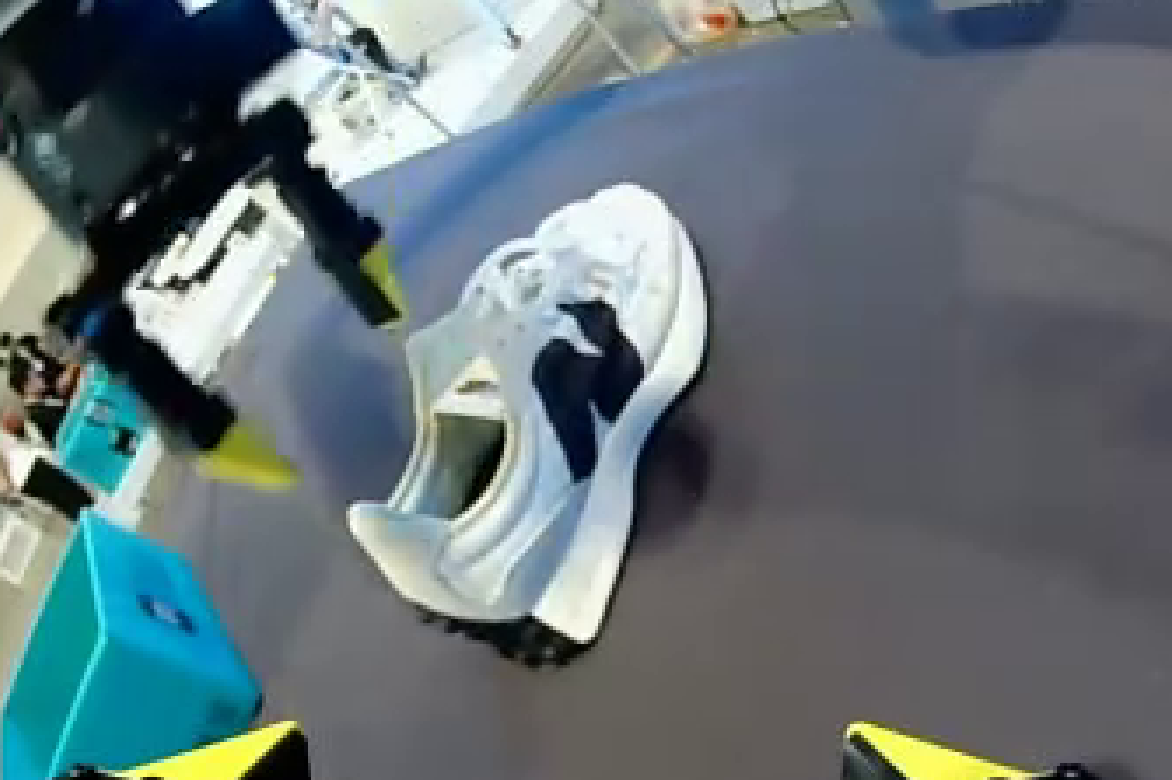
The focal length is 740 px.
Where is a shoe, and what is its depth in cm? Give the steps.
Location: (572, 337)
Edges: (406, 356), (645, 447)
Size in the image = √((645 − 406)² + (447 − 356)²) = 256 px
True size ≈ 13.2 cm
Depth = focal length × true size ÷ size in the image = 740 × 13.2 ÷ 256 = 38.2 cm
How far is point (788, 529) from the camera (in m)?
0.316
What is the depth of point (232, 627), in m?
0.618
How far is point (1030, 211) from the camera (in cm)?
30.4
